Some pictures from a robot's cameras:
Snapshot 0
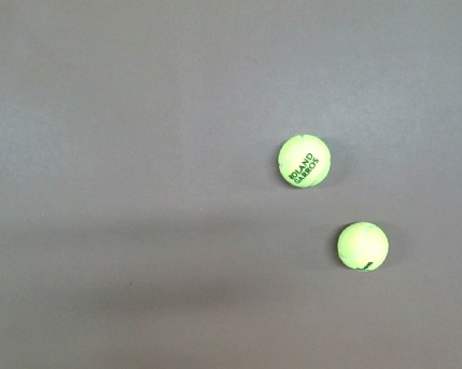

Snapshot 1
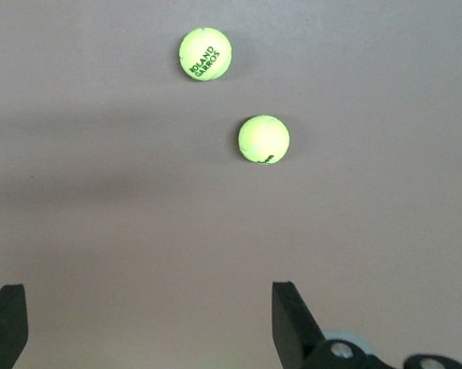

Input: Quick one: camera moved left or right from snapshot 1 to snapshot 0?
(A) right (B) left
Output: B
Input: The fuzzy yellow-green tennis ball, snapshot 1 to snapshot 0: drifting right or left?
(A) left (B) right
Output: B
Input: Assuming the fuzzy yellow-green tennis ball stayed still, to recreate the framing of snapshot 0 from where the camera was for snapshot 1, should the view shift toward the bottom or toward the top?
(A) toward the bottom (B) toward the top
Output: B
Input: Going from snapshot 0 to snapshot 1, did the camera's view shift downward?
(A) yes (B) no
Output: A
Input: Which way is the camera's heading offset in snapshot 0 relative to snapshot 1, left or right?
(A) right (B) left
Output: B
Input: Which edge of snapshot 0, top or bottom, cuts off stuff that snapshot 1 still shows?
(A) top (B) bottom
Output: B
